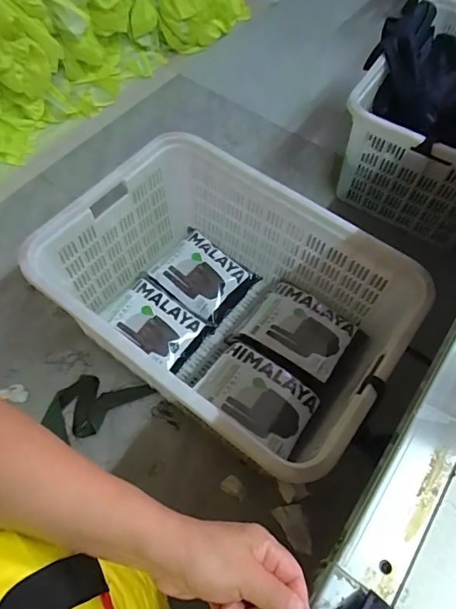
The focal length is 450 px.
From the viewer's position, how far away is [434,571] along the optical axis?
36.1 cm

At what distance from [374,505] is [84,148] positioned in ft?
5.58

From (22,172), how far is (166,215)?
70.2 cm

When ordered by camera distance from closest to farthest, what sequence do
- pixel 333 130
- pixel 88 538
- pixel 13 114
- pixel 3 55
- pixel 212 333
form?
pixel 88 538
pixel 212 333
pixel 3 55
pixel 13 114
pixel 333 130

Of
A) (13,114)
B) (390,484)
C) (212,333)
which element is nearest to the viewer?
(390,484)

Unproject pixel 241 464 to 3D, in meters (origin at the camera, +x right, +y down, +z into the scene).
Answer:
(0.036, 0.419, 1.172)

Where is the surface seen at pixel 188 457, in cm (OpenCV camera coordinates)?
(-10.7, 41.2, 120.5)

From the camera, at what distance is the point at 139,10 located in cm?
185.3

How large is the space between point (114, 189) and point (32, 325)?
0.54 meters

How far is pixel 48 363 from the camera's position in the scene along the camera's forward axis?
1.28 m

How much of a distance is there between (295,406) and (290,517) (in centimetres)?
27.9

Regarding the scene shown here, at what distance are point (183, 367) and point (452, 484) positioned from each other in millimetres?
948

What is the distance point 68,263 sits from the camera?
1130mm

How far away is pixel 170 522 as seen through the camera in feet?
1.01

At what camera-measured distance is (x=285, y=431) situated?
3.750ft

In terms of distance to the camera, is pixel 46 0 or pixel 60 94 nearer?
pixel 46 0

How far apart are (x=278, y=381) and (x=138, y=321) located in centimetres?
42.6

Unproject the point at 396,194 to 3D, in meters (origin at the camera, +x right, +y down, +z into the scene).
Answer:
(0.562, -0.366, 1.493)

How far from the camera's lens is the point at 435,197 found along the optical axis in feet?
4.70

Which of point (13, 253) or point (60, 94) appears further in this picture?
point (60, 94)

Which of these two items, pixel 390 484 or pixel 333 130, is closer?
pixel 390 484

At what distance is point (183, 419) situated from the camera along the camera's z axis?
1.22 metres

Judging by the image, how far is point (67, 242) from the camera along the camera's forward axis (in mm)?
1085
